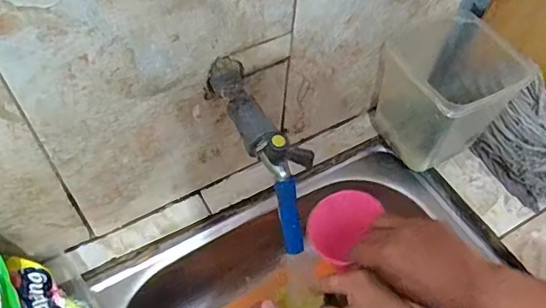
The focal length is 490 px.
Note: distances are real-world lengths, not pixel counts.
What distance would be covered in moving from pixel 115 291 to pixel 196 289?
166 millimetres

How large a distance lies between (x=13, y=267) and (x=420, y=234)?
402 millimetres

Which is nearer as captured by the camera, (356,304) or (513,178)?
(356,304)

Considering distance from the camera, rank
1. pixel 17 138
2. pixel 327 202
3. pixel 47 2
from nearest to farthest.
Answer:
pixel 47 2 → pixel 17 138 → pixel 327 202

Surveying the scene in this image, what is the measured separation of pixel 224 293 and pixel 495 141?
42.4cm

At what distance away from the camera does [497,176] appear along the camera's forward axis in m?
0.645

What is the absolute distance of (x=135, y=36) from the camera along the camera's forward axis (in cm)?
37.9

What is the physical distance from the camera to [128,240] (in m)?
0.567

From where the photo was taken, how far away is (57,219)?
0.503 m

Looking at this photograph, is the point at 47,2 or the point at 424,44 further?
the point at 424,44

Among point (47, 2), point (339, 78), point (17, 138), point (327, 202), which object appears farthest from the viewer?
point (339, 78)

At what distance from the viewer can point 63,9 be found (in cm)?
32.7

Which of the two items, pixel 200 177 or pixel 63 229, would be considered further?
pixel 200 177

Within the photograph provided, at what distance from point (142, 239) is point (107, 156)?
0.144 meters

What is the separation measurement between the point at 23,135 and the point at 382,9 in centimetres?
37.7

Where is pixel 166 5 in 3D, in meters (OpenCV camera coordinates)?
(-0.082, -0.114, 0.374)

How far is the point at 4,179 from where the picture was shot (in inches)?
16.45

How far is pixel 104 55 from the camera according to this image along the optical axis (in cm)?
37.5

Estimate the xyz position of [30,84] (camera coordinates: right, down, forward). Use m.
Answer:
(-0.179, -0.051, 0.359)

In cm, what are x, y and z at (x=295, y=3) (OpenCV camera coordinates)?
(2.0, -13.9, 44.9)

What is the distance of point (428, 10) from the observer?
1.905ft

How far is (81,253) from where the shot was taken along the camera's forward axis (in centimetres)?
54.7

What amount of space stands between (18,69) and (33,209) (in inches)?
7.04
